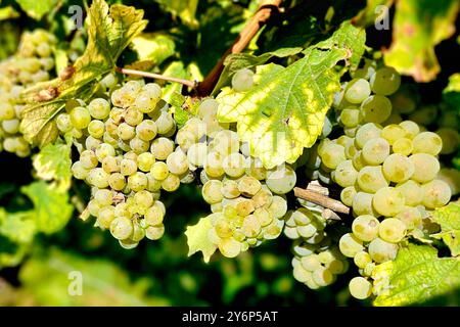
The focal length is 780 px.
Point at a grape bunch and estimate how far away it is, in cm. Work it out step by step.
Position in the image: (382, 174)
Edges: (370, 294), (378, 69)
Size in pixels = sqrt((378 - 370)^2 + (294 - 69)^2) = 225 px
True size: about 11.0 cm
Depth = focal length * true size / size in pixels = 780 * 11.0 / 225 = 38.1 cm
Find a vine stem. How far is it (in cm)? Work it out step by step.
Position in the image: (157, 77)
Edges: (116, 68), (196, 84)
Size in pixels = sqrt((196 - 116)^2 + (84 - 68)^2) = 82 px
True size: about 4.6 cm
Depth = focal length * true size / size in pixels = 780 * 4.6 / 82 = 43.8 cm
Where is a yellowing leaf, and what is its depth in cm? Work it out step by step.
Position in the image: (54, 164)
Edges: (50, 144), (60, 188)
Size in pixels = sqrt((60 - 50)^2 + (188 - 144)^2) = 45 px
True size: about 2.8 cm
Depth = focal length * true size / size in pixels = 780 * 2.8 / 45 = 48.5 cm
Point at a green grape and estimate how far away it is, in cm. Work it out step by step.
Position in the image: (375, 108)
Edges: (361, 115), (391, 102)
Size in pixels = sqrt((391 - 361)^2 + (115 - 102)^2) = 33 px
True size: about 1.6 cm
Depth = focal length * true size / size in pixels = 780 * 1.6 / 33 = 37.8 cm
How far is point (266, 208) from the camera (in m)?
0.385
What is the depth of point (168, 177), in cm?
39.5
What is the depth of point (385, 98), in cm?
39.4
